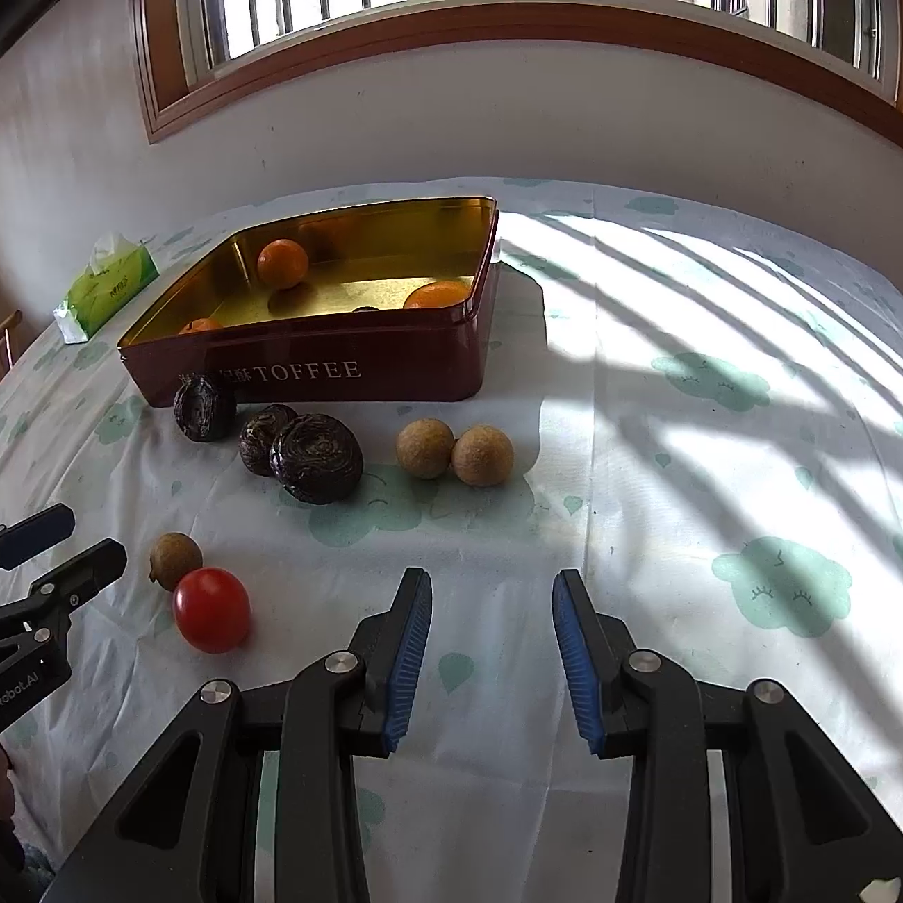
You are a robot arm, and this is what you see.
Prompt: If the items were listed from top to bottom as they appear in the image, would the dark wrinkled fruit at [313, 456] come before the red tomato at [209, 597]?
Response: yes

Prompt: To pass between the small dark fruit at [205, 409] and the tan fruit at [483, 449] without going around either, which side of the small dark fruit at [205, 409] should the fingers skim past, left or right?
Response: right

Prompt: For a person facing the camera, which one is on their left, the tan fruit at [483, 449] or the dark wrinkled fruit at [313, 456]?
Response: the tan fruit

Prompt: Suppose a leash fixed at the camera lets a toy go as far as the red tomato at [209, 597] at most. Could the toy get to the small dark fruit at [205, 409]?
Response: no

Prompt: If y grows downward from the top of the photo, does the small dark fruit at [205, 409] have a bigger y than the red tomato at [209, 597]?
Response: no

